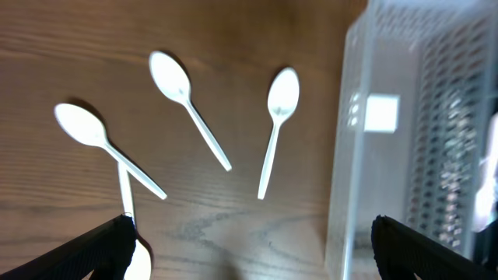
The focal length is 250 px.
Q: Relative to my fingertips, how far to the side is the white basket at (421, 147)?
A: right by 8.6 inches
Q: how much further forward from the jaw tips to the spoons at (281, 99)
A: 9.4 inches
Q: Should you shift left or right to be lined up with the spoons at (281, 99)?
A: right
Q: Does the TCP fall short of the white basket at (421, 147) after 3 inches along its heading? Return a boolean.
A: true
